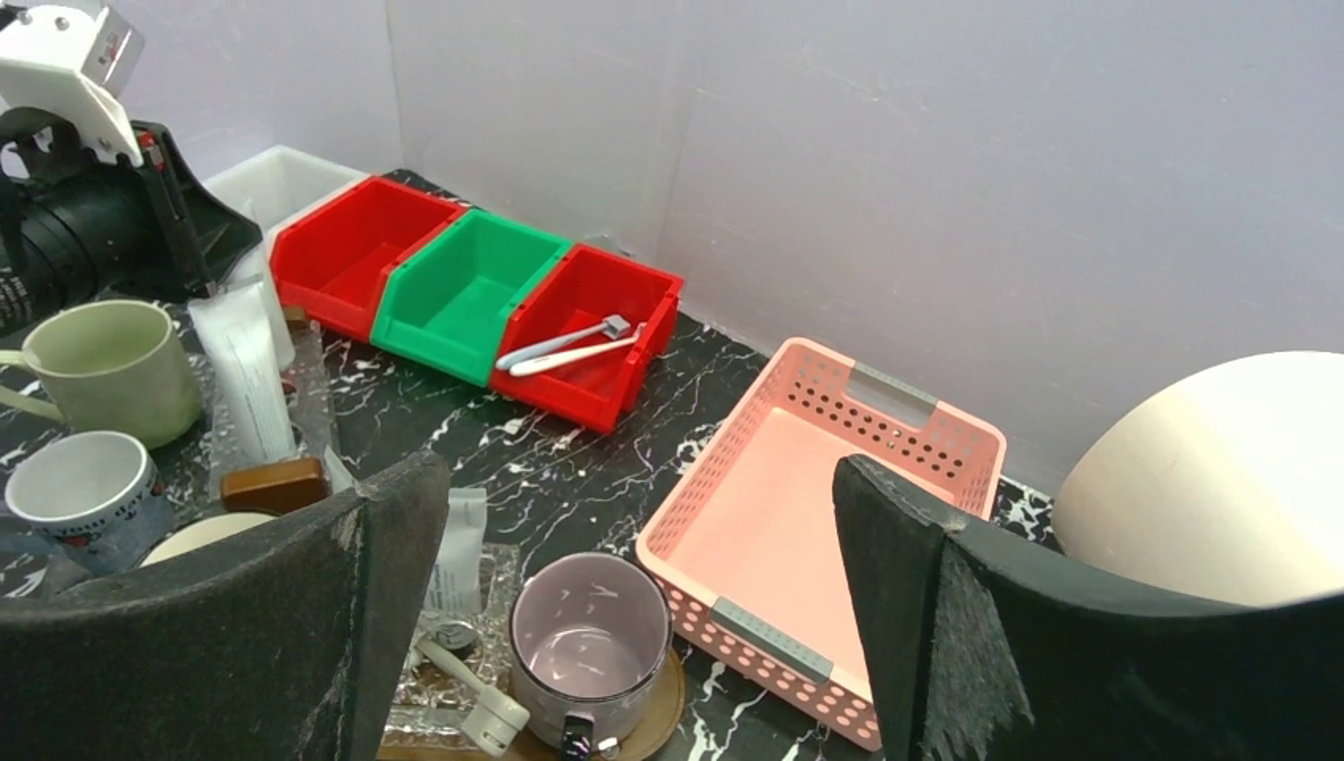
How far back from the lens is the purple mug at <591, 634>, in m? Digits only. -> 0.441
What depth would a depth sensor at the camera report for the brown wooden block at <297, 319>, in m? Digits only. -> 0.561
